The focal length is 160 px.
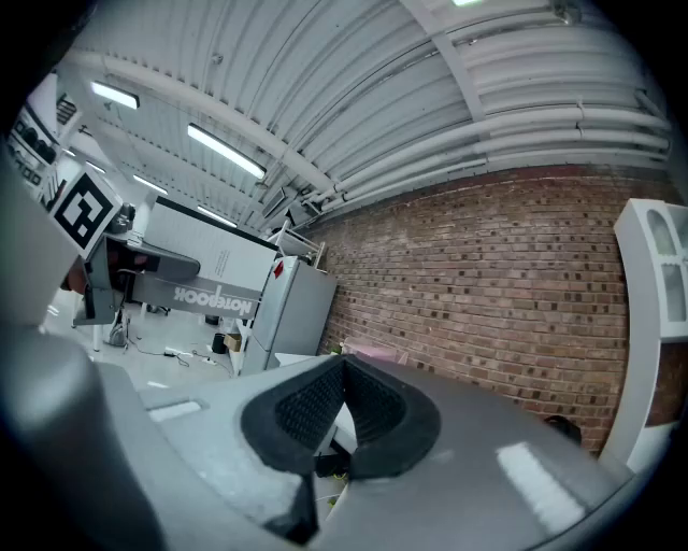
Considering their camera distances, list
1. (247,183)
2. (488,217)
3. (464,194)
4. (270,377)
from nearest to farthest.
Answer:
(270,377) → (488,217) → (464,194) → (247,183)

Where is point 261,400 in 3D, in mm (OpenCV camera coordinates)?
(-33, 51, 52)

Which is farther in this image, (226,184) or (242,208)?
(242,208)

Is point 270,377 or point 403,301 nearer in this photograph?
point 270,377

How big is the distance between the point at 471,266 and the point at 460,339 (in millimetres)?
478

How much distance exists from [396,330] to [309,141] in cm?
221.6

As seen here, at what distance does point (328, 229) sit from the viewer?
2.409 meters

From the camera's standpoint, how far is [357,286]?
158.2 centimetres

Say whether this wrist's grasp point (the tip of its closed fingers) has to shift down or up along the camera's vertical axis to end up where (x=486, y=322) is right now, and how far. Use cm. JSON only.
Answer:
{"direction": "down", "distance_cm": 21.7}

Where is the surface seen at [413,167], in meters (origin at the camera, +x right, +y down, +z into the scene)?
(0.614, -0.958, 1.210)

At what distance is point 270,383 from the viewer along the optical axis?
66 mm

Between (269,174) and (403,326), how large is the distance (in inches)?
113.37

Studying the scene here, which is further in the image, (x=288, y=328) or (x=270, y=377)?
(x=288, y=328)

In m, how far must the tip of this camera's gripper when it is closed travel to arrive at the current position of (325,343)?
1.637

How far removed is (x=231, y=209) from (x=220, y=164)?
1834 millimetres

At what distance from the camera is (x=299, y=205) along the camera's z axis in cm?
239.0

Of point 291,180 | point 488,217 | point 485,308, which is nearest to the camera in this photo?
point 485,308

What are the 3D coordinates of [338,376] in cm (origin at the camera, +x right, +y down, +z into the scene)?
(-0.3, 6.4, 9.4)

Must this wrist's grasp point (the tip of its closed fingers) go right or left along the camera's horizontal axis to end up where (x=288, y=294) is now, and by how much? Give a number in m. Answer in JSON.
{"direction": "left", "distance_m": 0.459}

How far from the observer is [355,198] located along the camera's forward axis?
1.819 meters

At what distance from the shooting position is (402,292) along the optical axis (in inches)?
48.15

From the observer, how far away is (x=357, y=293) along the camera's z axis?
1.550 meters

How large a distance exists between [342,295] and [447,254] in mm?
1057

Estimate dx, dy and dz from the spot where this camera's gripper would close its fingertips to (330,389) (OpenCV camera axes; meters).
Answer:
(-0.001, 0.014, -0.021)

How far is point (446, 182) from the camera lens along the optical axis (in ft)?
4.057

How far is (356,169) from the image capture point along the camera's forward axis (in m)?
1.848

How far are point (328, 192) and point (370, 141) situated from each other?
0.758 metres
